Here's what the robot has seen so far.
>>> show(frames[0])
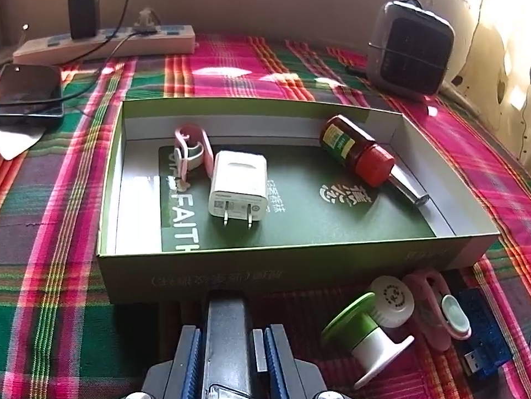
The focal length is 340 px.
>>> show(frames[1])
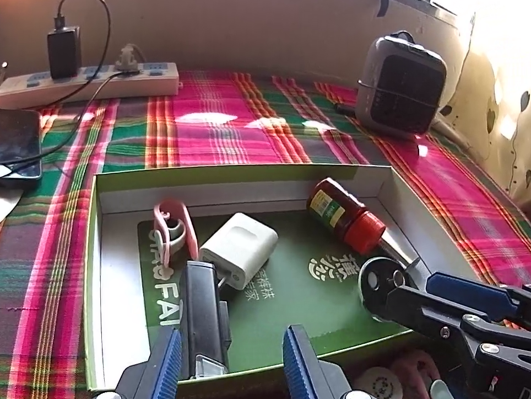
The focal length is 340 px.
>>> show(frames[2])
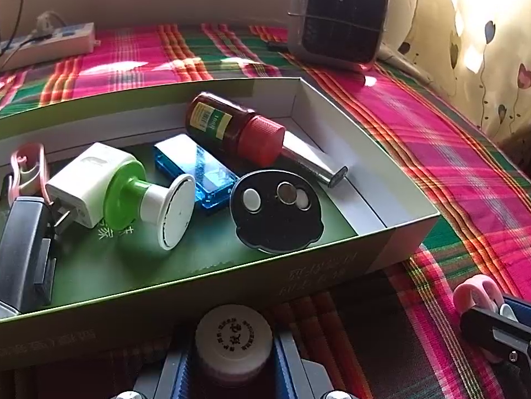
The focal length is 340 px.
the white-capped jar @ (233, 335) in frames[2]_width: 3 cm.
